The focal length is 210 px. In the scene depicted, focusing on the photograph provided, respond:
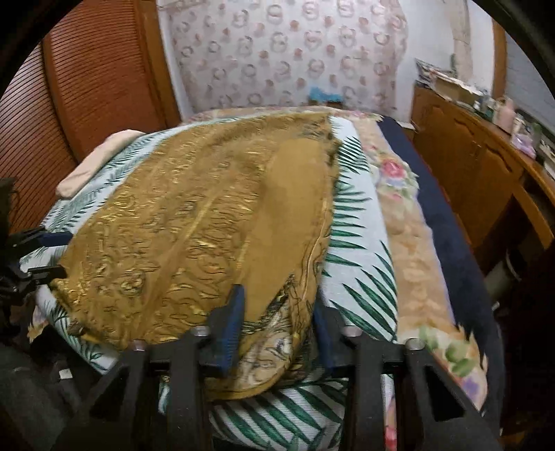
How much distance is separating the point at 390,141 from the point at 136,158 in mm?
1068

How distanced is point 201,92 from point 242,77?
50.1 cm

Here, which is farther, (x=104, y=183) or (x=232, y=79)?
(x=232, y=79)

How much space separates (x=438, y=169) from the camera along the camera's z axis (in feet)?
4.03

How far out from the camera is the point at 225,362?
6.3 cm

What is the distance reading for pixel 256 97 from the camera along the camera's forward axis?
71.17 inches

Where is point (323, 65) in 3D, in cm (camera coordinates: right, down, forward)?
(42.4, -156.3, 145.7)

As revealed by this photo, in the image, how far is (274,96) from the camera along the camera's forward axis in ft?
5.84

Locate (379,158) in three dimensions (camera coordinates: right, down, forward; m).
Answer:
(0.407, -0.316, 0.744)

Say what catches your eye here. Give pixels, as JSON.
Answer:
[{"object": "cloth", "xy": [194, 222]}, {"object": "floral blanket", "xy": [409, 243]}]

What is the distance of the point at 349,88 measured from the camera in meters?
1.56

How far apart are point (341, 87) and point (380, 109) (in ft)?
1.37

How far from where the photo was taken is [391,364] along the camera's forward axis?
0.195ft

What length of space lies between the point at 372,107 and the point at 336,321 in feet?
7.17

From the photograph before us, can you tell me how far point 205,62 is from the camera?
1.55 m

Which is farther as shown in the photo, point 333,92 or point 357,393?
point 333,92

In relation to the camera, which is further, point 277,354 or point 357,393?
point 277,354

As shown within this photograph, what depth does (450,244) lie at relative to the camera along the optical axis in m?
0.43
